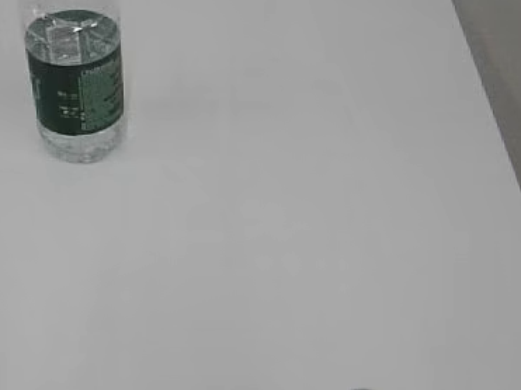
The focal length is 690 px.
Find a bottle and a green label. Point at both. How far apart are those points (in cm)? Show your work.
Bottle: at (69, 9), depth ≈ 39.2 cm
Green label: at (79, 100), depth ≈ 43.1 cm
Difference across the image ≈ 4.2 cm
Depth difference = 43.1 - 39.2 = 3.9 cm
Total distance = sqrt(difference across the image^2 + depth difference^2) = sqrt(4.2^2 + 3.9^2) = 5.7 cm
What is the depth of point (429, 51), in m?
0.558
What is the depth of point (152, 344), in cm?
38.7
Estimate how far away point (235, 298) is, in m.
0.408
